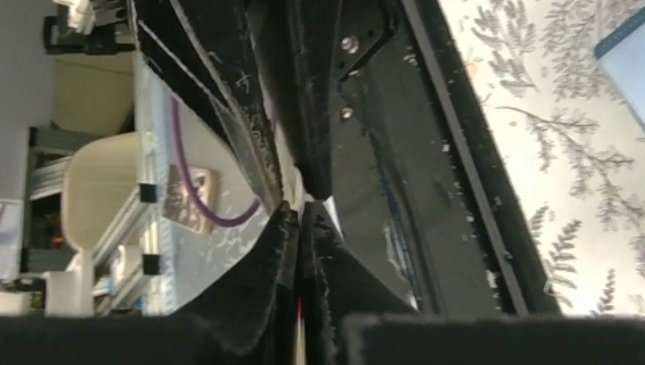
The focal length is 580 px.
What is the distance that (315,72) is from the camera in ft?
0.568

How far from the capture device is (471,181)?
0.357 metres

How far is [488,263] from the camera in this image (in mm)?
342

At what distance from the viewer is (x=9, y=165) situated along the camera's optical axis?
2.083 m

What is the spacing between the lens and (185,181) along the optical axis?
28.06 inches

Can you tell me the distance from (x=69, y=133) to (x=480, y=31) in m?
2.241

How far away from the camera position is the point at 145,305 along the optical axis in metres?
0.813

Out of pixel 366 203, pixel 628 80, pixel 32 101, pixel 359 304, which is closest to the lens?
pixel 359 304

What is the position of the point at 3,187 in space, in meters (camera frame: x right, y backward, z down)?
(-1.163, -2.058, 0.019)

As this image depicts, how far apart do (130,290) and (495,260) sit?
596 mm

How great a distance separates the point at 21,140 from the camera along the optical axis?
211.2cm

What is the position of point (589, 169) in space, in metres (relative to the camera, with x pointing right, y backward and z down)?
(0.135, -0.294, -0.007)

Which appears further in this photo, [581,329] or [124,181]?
[124,181]

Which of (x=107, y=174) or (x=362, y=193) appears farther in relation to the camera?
(x=107, y=174)

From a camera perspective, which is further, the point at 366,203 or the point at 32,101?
the point at 32,101

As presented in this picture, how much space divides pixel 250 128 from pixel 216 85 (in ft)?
0.074

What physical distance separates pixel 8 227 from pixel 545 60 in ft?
7.447

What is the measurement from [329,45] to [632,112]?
0.173 m

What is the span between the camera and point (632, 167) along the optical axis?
0.276 meters

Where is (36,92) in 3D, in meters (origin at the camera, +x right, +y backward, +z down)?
(-1.105, -2.159, -0.349)

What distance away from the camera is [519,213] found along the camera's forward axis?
0.326 m

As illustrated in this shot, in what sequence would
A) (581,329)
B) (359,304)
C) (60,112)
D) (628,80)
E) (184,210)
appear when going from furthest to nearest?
(60,112) > (184,210) > (628,80) > (359,304) > (581,329)

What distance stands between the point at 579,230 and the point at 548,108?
0.222 feet
